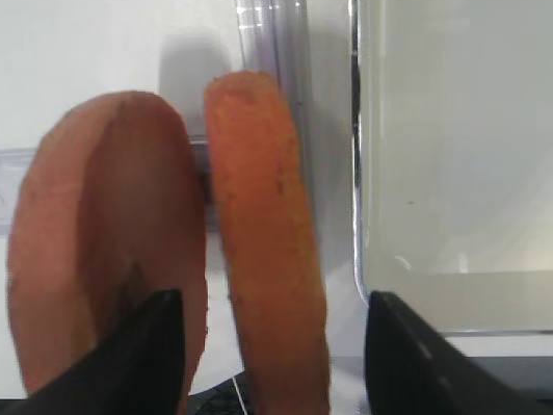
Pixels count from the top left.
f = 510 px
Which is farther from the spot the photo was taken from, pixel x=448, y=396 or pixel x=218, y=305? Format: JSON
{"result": "pixel x=218, y=305"}
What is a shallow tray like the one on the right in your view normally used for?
A tray like that is normally used for holding or carrying things.
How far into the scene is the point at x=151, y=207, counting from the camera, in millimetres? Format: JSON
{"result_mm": 131}
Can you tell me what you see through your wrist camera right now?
I see two orange-brown, bread-like pieces close to my camera, between my dark, blurry gripper fingers, with a pale surface, clear plastic strips and a light-coloured tray behind them.
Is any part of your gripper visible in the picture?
Yes, my dark gripper fingers are visible at the bottom.
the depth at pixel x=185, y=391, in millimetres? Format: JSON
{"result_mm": 145}
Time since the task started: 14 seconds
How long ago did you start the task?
I started the task 14 seconds ago.
